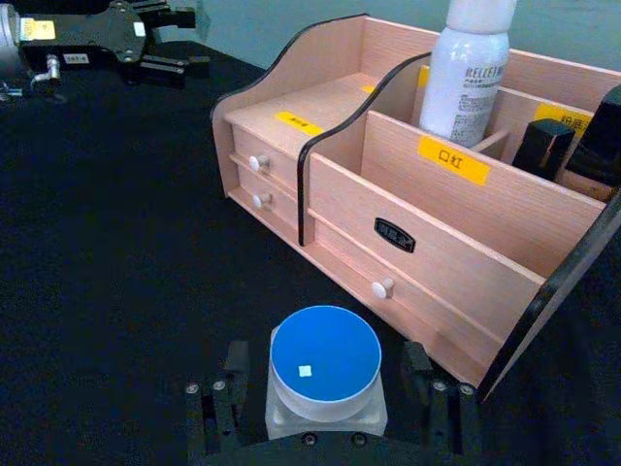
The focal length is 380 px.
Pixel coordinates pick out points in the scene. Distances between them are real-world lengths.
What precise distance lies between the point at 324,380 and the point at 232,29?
2.311 ft

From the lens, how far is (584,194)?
212 mm

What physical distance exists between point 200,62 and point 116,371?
0.26 metres

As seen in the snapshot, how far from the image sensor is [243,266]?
30.5 centimetres

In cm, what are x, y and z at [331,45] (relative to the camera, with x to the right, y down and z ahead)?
(2.3, -18.2, 36.7)

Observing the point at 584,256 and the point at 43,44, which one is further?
the point at 43,44

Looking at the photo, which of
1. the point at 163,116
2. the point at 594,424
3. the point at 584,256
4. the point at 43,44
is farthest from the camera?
the point at 163,116

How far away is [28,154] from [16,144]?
0.04 metres

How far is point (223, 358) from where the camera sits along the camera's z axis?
0.24 m

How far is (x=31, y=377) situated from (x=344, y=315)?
0.650 ft

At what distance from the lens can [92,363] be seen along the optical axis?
24.1 cm

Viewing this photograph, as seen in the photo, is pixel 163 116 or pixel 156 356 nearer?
pixel 156 356

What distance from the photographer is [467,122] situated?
0.795ft

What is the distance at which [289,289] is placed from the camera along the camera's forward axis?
28.6cm

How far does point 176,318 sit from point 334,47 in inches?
11.35

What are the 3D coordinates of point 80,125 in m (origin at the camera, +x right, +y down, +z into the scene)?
(-0.298, -0.141, 0.496)

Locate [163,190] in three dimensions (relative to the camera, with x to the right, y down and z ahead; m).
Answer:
(-0.146, -0.043, 0.384)

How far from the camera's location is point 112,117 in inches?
20.26

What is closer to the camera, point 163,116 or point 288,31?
point 163,116

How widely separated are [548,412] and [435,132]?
0.18 meters

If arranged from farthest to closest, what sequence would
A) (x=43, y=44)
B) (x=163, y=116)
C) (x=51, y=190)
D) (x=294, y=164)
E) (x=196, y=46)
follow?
(x=196, y=46)
(x=163, y=116)
(x=51, y=190)
(x=43, y=44)
(x=294, y=164)

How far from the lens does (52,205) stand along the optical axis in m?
0.37

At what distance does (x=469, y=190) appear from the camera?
242 mm
